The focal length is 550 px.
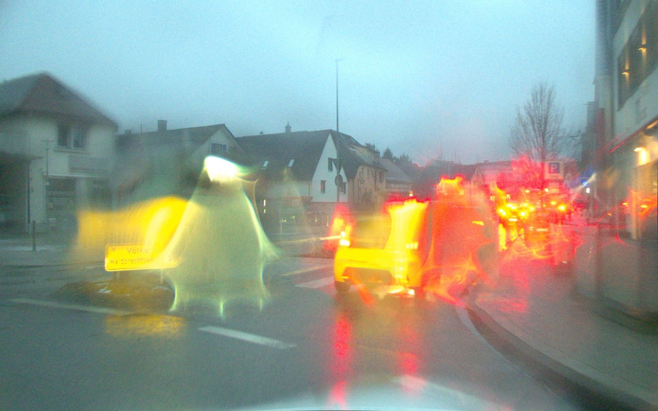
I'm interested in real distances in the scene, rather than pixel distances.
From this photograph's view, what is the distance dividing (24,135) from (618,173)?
96.5ft

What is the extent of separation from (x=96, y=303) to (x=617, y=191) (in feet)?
57.5

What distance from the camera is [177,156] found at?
4309cm

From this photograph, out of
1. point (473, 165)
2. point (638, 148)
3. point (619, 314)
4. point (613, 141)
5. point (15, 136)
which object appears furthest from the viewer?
point (473, 165)

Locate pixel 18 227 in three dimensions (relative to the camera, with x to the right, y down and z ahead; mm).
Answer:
(-17592, 1331, 30822)

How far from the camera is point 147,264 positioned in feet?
32.4

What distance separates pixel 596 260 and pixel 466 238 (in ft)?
42.1

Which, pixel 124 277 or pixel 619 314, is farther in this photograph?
pixel 124 277

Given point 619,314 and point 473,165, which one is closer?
point 619,314

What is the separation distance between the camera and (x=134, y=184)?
45254mm

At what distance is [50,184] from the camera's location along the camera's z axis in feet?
101

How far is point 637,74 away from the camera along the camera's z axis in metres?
16.4

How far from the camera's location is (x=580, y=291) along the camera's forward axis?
8656 mm

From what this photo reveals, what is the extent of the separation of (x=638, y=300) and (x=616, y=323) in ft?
1.65

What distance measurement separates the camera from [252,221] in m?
25.5

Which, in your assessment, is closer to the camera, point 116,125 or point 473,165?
point 116,125

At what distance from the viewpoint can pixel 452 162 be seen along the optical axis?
5645 centimetres

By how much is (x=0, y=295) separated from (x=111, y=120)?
27.5m

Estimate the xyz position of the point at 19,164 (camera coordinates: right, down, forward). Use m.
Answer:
(-16.94, -1.94, 29.77)

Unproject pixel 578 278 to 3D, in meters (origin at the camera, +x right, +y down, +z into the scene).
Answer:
(3.92, 1.18, 8.89)

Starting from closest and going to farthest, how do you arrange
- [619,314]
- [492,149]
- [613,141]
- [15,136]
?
[619,314]
[613,141]
[492,149]
[15,136]

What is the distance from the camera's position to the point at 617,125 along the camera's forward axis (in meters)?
19.5

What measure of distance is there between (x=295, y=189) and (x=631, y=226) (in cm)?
4377
